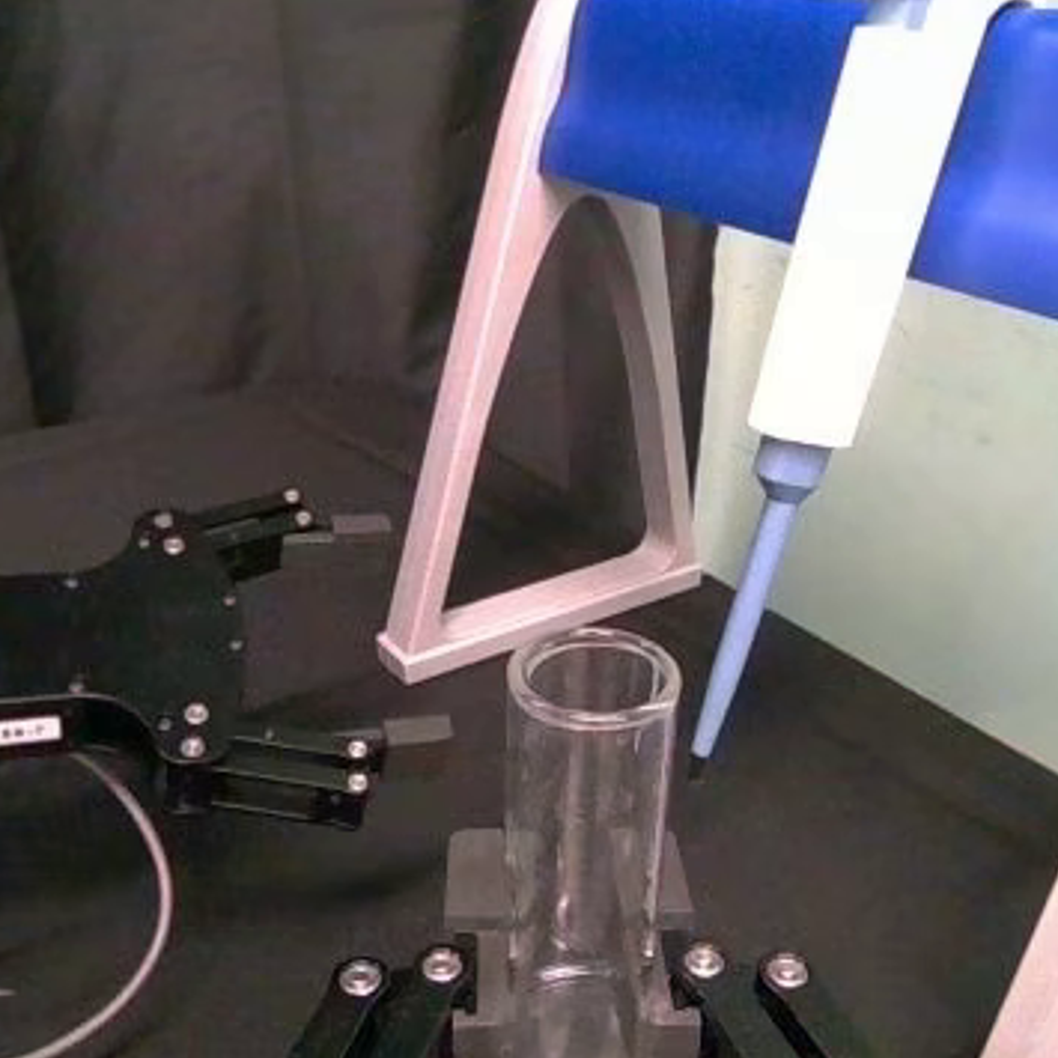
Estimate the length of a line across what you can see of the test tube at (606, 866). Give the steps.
Actual size ~ 1.8 cm
Edge pixels: (509, 863), (661, 869)
Size in pixels = sqrt((661 - 509)**2 + (869 - 863)**2) = 152 px
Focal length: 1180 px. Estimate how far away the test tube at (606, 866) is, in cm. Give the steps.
Depth = focal length * actual size / size in pixels = 1180 * 1.8 / 152 = 14.0 cm
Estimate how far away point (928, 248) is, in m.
0.299
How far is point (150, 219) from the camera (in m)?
0.711
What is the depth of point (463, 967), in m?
0.139
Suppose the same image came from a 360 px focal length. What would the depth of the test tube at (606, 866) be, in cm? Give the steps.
Depth = focal length * actual size / size in pixels = 360 * 1.8 / 152 = 4.3 cm
